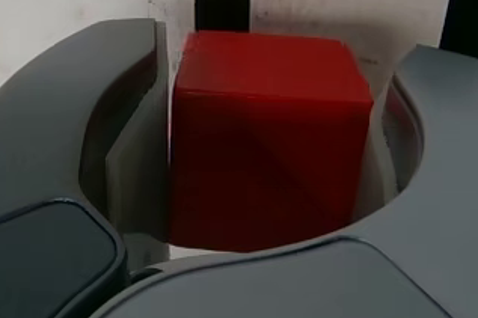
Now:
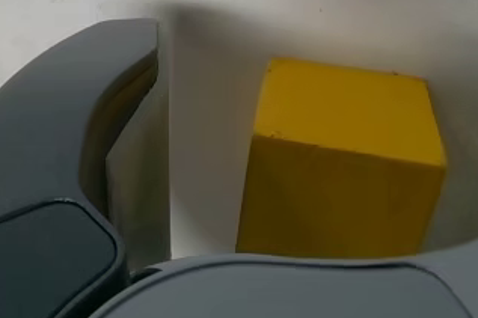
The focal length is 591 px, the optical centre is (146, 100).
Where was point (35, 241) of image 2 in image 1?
on the gripper
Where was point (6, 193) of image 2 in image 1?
on the gripper
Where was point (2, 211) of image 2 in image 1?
on the gripper
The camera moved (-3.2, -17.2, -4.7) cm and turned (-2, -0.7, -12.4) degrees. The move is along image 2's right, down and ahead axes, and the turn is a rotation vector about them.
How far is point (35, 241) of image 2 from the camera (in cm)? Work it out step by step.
In image 1: it moves with the camera, so can't triangulate
Depth ≈ 7.2 cm
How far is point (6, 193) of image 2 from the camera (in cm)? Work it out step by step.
In image 1: it moves with the camera, so can't triangulate
Depth ≈ 7.8 cm
